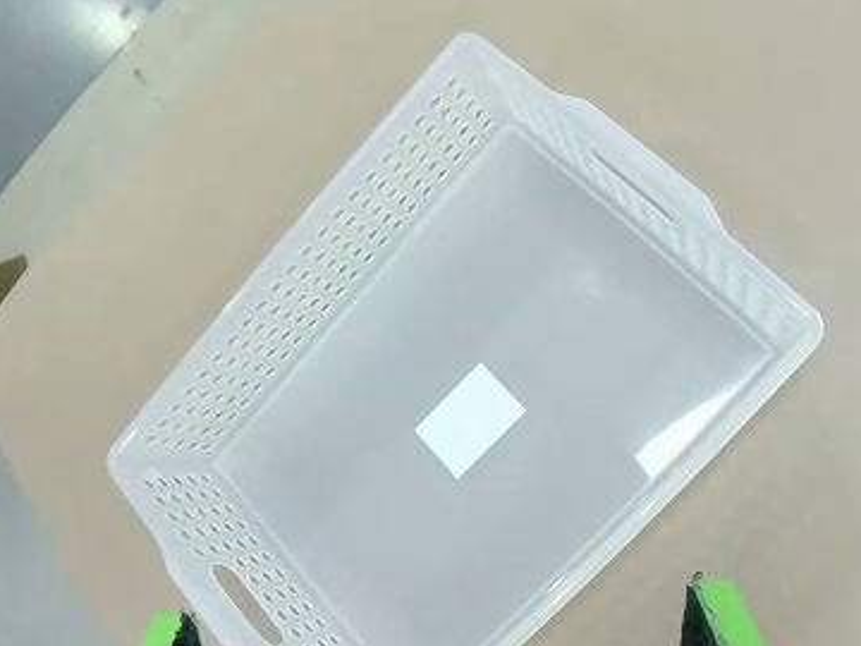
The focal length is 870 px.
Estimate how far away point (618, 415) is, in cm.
41.3
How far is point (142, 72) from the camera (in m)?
1.571
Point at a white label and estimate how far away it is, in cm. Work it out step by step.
Position in the image: (474, 415)
Edge pixels: (435, 454), (503, 386)
Size in pixels = sqrt((503 - 435)**2 + (454 - 386)**2) = 96 px
Physical size ~ 4.8 cm
Depth = focal length * physical size / size in pixels = 870 * 4.8 / 96 = 43.5 cm
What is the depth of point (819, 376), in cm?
38.9
